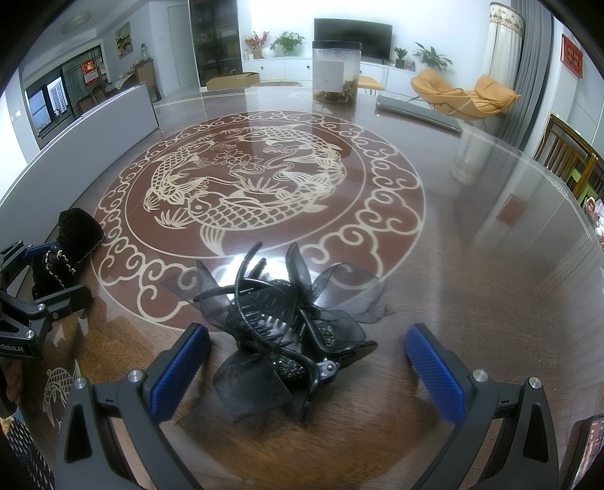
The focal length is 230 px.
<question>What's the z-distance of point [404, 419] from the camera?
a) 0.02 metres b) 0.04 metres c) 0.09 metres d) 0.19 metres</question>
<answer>c</answer>
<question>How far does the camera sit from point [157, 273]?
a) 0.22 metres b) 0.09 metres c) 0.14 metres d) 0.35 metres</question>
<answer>c</answer>
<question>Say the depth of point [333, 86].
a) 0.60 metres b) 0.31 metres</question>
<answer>b</answer>
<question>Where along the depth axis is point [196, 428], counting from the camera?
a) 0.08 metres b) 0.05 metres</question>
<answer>a</answer>
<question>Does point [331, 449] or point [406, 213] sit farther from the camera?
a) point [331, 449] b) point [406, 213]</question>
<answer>b</answer>
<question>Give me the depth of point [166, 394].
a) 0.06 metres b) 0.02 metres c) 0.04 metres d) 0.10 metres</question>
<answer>a</answer>
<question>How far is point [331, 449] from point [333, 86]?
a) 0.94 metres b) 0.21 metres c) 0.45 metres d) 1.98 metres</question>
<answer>c</answer>
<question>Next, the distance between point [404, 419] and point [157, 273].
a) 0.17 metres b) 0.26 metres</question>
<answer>a</answer>
